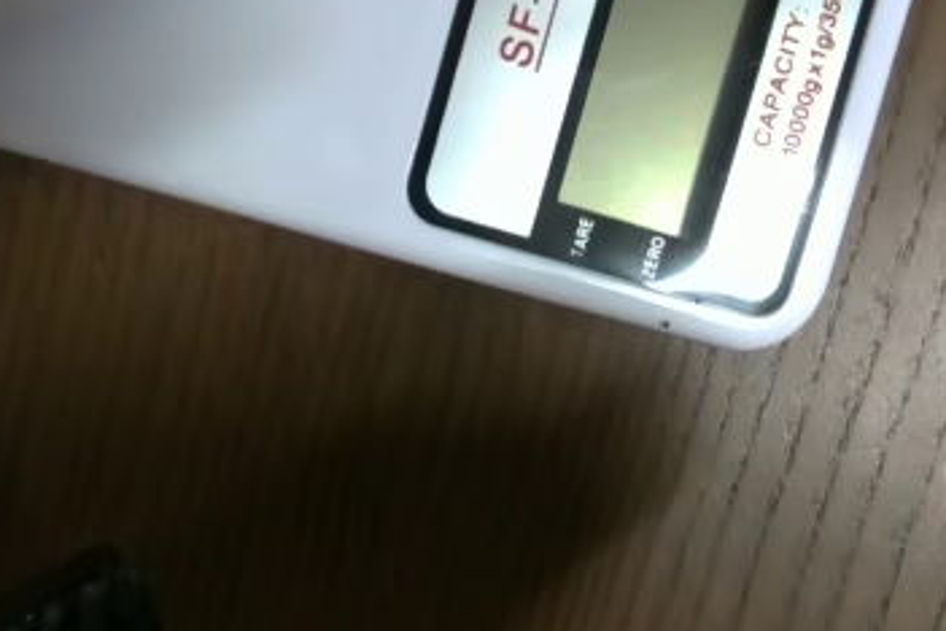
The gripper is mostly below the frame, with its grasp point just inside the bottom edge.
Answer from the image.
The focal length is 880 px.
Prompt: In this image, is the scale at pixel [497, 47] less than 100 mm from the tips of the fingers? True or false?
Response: true

